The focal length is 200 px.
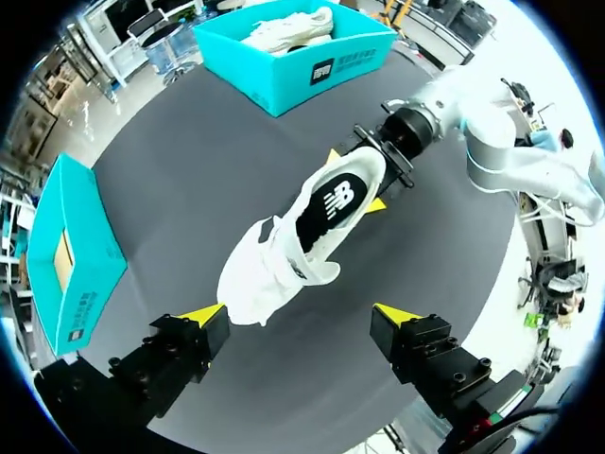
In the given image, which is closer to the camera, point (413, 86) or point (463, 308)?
point (463, 308)

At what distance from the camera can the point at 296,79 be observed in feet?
0.868

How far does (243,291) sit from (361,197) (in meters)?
0.206

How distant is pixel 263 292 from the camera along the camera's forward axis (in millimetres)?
226

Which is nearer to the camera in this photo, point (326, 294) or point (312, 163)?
point (326, 294)

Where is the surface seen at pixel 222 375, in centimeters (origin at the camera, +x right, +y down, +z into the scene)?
(-13.9, 25.5, 26.6)

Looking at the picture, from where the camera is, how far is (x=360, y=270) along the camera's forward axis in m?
0.311

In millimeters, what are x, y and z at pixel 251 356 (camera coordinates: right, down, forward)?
(-81, 205, 278)

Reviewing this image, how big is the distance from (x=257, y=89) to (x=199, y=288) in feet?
1.163

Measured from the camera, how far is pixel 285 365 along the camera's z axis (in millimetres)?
280

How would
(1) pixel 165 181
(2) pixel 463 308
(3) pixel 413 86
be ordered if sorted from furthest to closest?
1. (3) pixel 413 86
2. (2) pixel 463 308
3. (1) pixel 165 181

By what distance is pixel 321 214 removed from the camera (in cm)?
27.8

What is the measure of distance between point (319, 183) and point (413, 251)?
0.696ft

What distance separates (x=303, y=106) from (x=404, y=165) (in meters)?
0.223

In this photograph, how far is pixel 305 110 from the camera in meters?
0.338

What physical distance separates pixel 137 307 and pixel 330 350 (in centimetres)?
36.5

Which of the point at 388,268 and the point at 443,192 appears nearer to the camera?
the point at 388,268

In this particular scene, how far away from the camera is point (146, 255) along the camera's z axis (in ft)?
0.918

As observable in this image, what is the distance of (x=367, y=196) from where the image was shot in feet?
0.818

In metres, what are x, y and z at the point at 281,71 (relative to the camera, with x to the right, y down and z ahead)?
(-0.029, -0.238, 0.226)

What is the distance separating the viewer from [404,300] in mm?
311

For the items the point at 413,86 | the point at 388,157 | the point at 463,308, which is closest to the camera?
the point at 388,157

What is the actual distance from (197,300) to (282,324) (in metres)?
0.144
